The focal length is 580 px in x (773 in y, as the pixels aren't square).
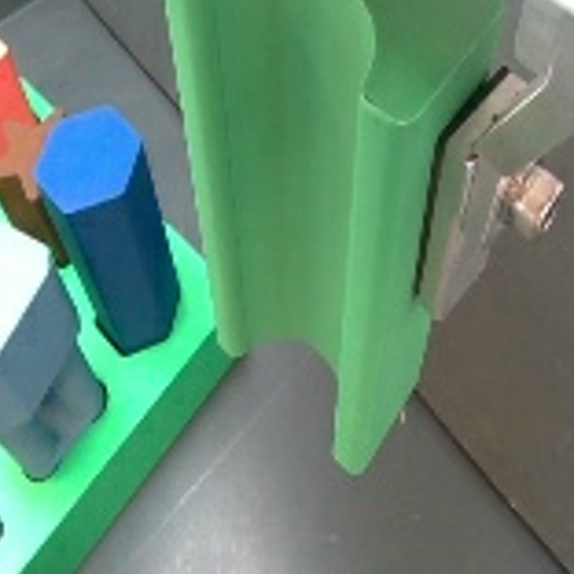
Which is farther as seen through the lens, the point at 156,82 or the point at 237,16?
the point at 156,82

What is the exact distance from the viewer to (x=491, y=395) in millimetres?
341

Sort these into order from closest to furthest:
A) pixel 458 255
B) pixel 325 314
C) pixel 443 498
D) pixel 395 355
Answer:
pixel 458 255
pixel 395 355
pixel 325 314
pixel 443 498

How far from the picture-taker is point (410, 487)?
0.35 meters

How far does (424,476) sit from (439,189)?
270mm

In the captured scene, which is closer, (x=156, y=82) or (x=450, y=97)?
(x=450, y=97)

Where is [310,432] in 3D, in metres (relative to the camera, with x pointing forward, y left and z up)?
(0.371, -0.016, -0.070)

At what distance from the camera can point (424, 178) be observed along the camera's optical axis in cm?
11.1

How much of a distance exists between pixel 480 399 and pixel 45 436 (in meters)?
0.25

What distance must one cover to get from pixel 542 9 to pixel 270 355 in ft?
1.04

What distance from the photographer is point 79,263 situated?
29.2 centimetres

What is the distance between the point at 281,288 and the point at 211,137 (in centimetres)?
4.8

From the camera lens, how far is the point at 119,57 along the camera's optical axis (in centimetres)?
52.0

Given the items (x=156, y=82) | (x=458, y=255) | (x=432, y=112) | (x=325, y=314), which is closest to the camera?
(x=432, y=112)

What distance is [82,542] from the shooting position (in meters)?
0.33

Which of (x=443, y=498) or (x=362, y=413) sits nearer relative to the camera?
(x=362, y=413)

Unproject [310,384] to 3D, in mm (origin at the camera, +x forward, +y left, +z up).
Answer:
(384, -16, -49)

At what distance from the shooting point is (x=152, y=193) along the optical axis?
11.58 inches

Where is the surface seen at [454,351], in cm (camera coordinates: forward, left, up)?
(35.4, -10.5, -3.0)

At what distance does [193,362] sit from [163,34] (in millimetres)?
245

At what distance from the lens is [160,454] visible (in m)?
0.36

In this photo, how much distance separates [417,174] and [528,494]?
0.28 metres

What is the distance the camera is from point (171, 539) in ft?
1.14
